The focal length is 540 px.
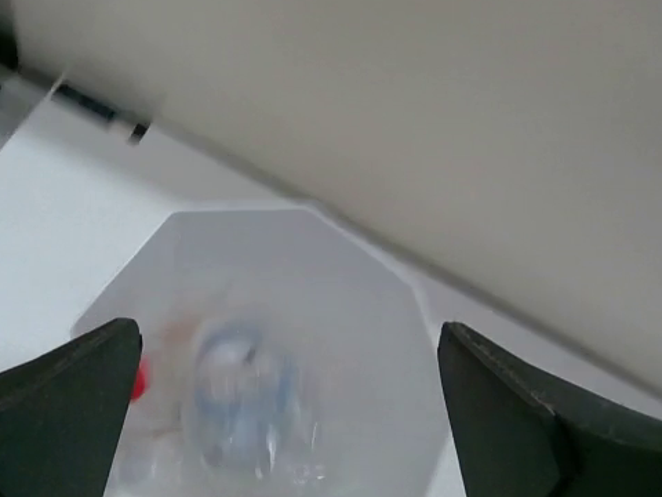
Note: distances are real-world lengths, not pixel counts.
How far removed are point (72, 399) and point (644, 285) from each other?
26.49 inches

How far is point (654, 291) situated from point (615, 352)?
0.571 feet

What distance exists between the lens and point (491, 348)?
120mm

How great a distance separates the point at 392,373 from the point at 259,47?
33.0 centimetres

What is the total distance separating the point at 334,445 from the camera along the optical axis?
36.7 centimetres

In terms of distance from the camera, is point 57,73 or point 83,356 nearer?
point 83,356

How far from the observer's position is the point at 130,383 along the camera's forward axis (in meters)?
0.14

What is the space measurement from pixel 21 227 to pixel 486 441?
1.806ft

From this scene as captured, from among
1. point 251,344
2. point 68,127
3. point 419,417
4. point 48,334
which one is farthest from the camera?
point 68,127

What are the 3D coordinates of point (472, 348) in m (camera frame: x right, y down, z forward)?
(0.031, 0.022, 0.121)

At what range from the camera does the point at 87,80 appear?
631 millimetres

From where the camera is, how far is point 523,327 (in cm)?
77.3

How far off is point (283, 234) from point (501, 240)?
1.267ft

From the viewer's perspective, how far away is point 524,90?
0.47m

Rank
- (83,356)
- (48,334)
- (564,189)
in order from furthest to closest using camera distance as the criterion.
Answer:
(564,189) → (48,334) → (83,356)

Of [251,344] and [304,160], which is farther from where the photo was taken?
[304,160]

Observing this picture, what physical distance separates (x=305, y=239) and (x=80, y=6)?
0.38m

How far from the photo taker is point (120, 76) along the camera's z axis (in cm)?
60.7

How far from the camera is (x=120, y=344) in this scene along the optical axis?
5.30 inches

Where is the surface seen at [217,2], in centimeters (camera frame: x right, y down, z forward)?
(-10.1, -21.8, 48.4)

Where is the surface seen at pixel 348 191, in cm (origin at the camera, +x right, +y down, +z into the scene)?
(2.0, -6.8, 65.6)

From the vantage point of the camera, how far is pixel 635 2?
0.38m

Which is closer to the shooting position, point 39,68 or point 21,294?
point 21,294
